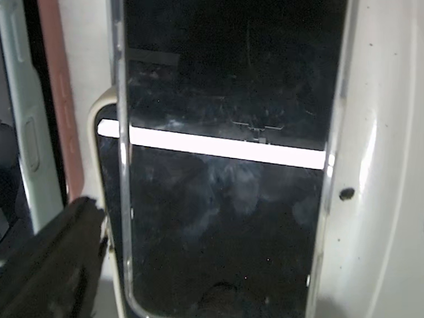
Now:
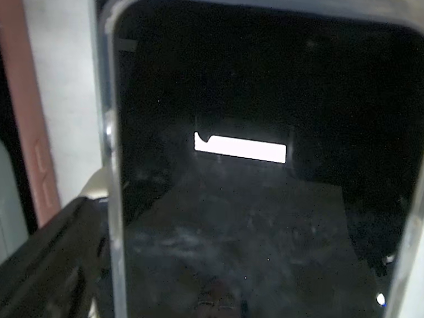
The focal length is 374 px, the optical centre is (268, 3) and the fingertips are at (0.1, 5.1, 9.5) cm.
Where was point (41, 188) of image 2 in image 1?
[62, 109]
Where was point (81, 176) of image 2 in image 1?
[94, 98]
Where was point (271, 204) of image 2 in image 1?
[235, 92]
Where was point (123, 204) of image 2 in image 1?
[127, 96]
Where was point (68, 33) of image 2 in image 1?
out of view
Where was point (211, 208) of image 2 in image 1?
[192, 97]
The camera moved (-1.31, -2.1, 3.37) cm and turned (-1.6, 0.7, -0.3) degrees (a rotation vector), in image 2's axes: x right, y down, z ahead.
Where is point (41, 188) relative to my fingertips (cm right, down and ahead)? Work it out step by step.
Same point in image 1: (62, 109)
Lens distortion: small
With the camera's turn undone = (62, 109) rotated by (1.6, -0.7, 0.3) degrees = (57, 97)
Parallax in y = 97 - 188 = -91 px
Pixels from centre = 97 - 3 = 94 px
Depth = (focal length * move down - pixels from centre * move ahead) / parallax = (374 * (-2.1) - 94 * 3.37) / (-91) = (-785.4 - 316.78) / (-91) = -1102.18 / (-91) = 12.1 cm
Right of the camera ~ -7.3 cm
Down from the camera ~ 5.6 cm
From the fingertips = (right, down, depth) - fingertips = (-7.3, 5.6, 12.1) - (0.1, 5.1, 9.5) = (-7.4, 0.5, 2.6) cm
Is that point where the fingertips would close? no
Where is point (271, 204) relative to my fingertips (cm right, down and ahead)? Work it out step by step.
Same point in image 1: (235, 92)
Lens distortion: small
With the camera's turn undone = (235, 92) rotated by (1.6, -0.7, 0.3) degrees = (230, 81)
Parallax in y = 81 - 204 = -123 px
Pixels from centre = 81 - 3 = 78 px
Depth = (focal length * move down - pixels from centre * move ahead) / parallax = (374 * (-2.1) - 78 * 3.37) / (-123) = (-785.4 - 262.86) / (-123) = -1048.26 / (-123) = 8.5 cm
Right of the camera ~ 0.1 cm
Down from the camera ~ 4.3 cm
From the fingertips = (right, down, depth) - fingertips = (0.1, 4.3, 8.5) - (0.1, 5.1, 9.5) = (0.0, -0.8, -1.0) cm
Is that point where the fingertips would close? maybe
